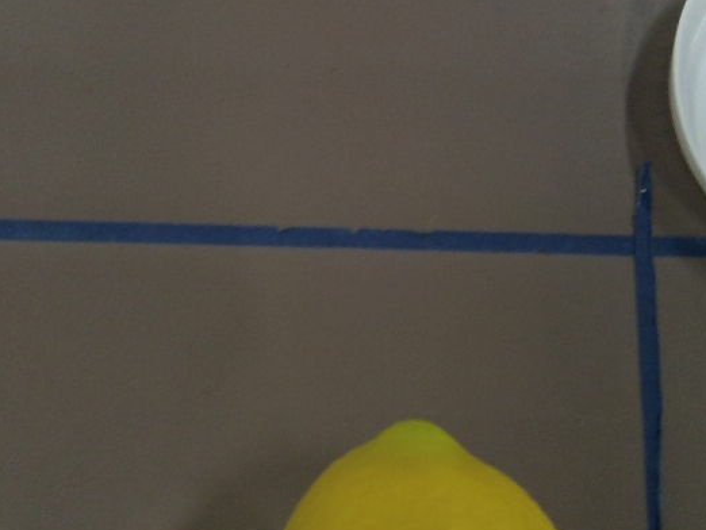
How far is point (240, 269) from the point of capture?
11.36 inches

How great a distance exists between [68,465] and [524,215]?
234 millimetres

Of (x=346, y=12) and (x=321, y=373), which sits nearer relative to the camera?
(x=321, y=373)

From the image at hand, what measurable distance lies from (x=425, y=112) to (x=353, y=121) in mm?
34

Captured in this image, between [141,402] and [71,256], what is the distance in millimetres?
74

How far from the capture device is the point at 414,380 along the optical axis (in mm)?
283

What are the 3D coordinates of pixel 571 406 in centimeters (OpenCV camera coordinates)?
(9.9, 6.4, 28.1)

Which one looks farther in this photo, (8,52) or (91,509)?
(8,52)

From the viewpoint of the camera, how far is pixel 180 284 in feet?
0.944

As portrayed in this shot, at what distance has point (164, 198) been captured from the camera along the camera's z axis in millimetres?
292

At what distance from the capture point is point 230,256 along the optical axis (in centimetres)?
28.9

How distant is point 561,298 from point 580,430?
0.060 metres

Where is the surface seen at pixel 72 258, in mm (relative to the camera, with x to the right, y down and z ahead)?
(-128, -3, 289)

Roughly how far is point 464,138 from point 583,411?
0.137 metres

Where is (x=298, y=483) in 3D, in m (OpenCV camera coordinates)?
(-0.024, 0.096, 0.277)

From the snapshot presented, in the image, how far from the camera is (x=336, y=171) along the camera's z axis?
11.57 inches

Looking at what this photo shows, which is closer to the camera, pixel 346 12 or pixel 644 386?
pixel 644 386

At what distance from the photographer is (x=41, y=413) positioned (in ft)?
0.922

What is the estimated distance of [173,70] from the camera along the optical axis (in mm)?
300

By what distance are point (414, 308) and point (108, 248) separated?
5.60 inches

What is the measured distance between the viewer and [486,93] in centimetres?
29.8
